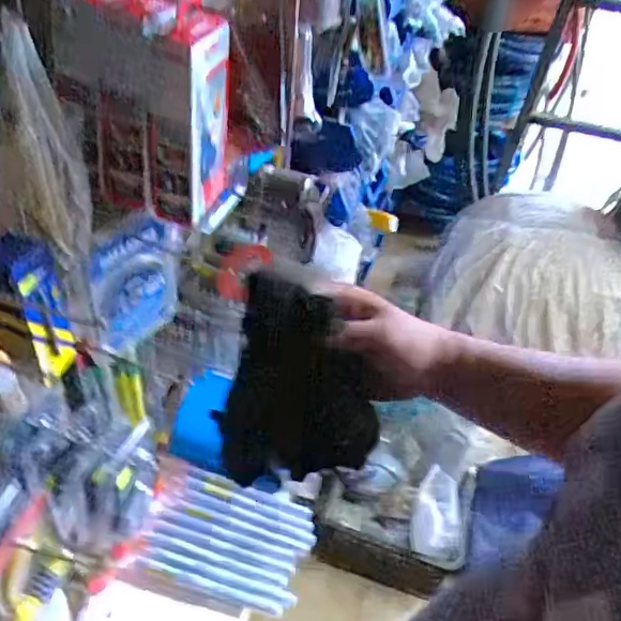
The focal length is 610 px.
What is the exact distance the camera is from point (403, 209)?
2253mm

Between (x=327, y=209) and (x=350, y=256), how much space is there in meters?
0.182

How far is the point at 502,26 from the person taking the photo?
6.466 ft

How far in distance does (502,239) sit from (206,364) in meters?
0.938

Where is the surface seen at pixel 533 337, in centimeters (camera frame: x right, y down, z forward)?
(57.3, 6.9, 155.8)

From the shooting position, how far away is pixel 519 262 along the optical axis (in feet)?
5.301

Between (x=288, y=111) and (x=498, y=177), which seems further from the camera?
(x=498, y=177)

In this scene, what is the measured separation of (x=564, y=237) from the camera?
1615 mm

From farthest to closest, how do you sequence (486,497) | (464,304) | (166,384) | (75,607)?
(464,304)
(486,497)
(166,384)
(75,607)

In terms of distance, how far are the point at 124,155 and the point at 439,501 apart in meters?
1.052

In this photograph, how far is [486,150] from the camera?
90.71 inches

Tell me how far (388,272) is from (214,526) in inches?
60.51

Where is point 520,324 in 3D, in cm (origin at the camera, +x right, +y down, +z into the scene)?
(53.9, 3.6, 155.3)

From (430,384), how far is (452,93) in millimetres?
1680

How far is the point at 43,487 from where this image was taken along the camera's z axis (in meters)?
0.691

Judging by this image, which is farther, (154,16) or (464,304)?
(464,304)

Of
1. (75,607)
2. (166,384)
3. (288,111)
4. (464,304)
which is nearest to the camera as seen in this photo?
(288,111)

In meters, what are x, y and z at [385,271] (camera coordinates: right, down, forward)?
(0.305, -0.159, 2.443)

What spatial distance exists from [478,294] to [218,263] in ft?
2.741

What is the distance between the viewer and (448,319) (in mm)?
1632

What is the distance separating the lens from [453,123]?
6.760 ft

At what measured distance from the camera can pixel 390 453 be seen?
4.608ft

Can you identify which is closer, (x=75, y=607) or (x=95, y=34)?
(x=95, y=34)
